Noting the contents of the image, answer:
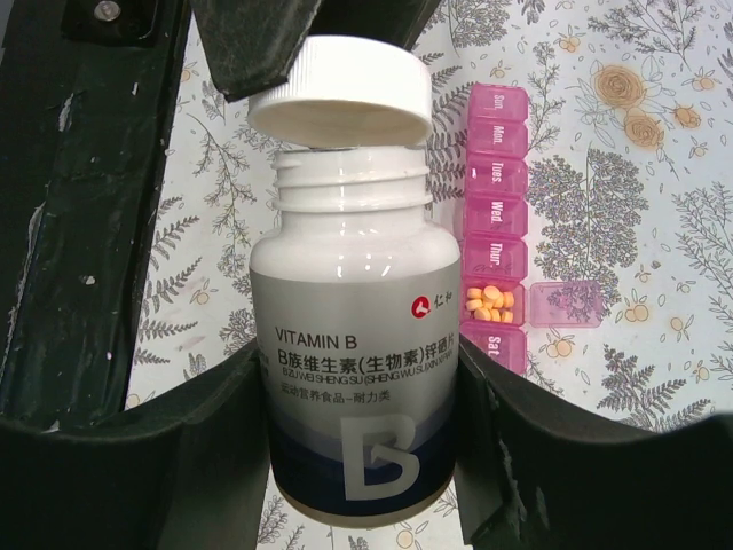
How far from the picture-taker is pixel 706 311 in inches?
11.61

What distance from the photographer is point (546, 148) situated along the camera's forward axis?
0.326 m

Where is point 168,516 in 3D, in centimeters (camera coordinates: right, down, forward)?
(-2.8, 3.4, 6.4)

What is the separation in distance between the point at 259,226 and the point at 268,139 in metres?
0.068

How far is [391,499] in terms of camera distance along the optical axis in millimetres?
102

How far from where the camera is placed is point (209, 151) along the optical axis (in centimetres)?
31.6

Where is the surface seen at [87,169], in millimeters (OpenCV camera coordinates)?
(-195, -77, 311)

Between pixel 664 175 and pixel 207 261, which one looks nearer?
pixel 207 261

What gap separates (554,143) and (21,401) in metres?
0.390

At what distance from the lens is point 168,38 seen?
345 mm

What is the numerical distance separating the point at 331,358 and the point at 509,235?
21.7 centimetres

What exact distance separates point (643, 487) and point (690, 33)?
17.76 inches

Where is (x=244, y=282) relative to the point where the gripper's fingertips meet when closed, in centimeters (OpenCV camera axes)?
(-7.8, -1.8, 14.1)

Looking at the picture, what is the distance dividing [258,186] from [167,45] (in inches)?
5.69

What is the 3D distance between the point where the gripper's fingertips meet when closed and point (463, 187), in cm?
19.8

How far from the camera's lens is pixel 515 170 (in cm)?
29.3

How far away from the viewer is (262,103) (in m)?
0.083

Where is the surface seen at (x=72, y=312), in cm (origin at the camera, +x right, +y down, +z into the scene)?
(-18.7, 2.0, 28.3)

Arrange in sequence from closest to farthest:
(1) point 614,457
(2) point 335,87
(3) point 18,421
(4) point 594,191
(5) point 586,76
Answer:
(1) point 614,457, (2) point 335,87, (3) point 18,421, (4) point 594,191, (5) point 586,76

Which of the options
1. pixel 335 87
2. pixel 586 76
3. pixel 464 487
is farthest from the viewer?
pixel 586 76

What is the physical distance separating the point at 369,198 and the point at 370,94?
1.9 cm

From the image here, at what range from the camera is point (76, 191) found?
30.6cm

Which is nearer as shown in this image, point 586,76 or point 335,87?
point 335,87

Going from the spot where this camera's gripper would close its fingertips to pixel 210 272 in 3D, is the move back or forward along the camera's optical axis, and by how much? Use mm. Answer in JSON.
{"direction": "forward", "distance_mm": 142}

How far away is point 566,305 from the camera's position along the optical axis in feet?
0.960

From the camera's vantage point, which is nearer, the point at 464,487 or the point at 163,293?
the point at 464,487

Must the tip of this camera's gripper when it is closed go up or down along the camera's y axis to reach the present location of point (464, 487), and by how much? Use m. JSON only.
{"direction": "down", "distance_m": 0.033}
